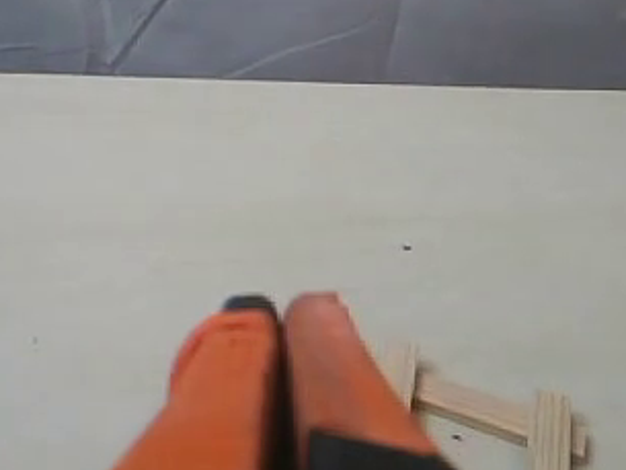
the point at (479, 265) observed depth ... 61.3 cm
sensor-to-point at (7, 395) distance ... 47.2 cm
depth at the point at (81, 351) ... 50.0 cm
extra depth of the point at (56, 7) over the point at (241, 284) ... 27.1 cm
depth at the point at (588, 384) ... 54.8 cm
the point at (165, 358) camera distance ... 50.7 cm
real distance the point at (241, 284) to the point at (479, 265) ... 14.8 cm
